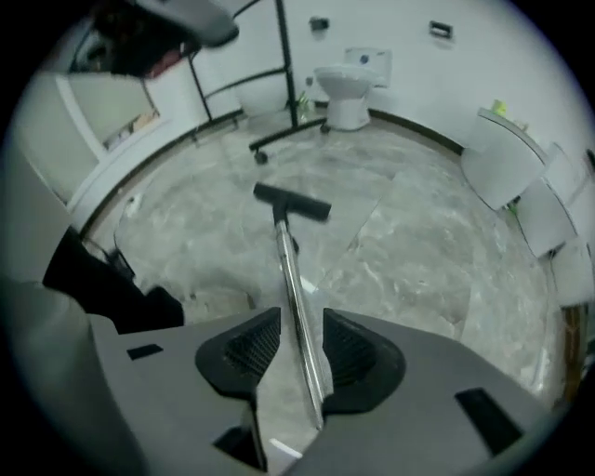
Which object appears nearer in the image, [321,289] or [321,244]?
[321,289]

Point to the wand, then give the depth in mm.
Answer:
[300,297], 283 mm

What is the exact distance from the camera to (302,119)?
113.2 cm

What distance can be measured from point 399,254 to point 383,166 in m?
0.46

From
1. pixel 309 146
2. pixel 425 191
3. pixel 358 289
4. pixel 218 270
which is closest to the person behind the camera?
pixel 358 289

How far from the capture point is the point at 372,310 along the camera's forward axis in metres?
0.27

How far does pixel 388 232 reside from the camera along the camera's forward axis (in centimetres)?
36.7

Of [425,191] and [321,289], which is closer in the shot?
[321,289]

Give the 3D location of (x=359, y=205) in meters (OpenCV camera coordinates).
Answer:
(0.187, -0.107, 0.428)

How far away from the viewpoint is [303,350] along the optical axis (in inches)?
8.91

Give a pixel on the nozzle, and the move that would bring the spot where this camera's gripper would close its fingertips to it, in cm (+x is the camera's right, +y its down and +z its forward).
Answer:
(292,202), offset (-1.9, -16.3, 30.2)

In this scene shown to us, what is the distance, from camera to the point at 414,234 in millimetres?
359

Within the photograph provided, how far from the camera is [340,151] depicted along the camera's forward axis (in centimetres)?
64.4

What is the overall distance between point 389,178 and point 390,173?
2.04 inches

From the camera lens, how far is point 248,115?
1.49m

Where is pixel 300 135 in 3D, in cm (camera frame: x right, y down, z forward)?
(-0.3, -68.1, 79.7)

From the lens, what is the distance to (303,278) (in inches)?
12.48

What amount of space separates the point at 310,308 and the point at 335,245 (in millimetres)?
165

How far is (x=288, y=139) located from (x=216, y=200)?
0.59 metres
